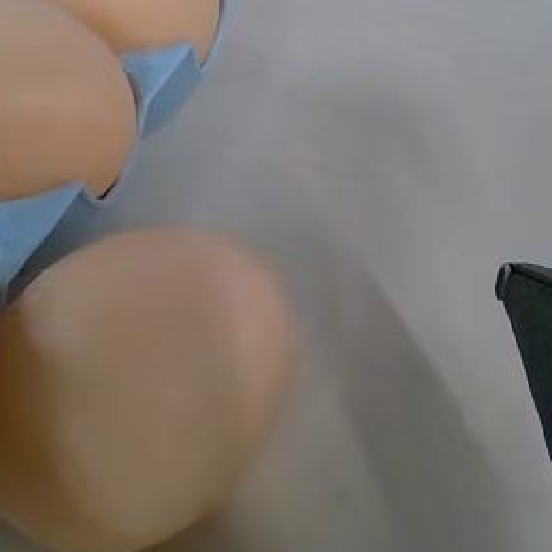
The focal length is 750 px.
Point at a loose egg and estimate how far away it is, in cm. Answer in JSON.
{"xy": [125, 381], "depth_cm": 9.1}
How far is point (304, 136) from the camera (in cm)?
18.0
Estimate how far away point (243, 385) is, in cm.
9.8
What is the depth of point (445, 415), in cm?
12.1
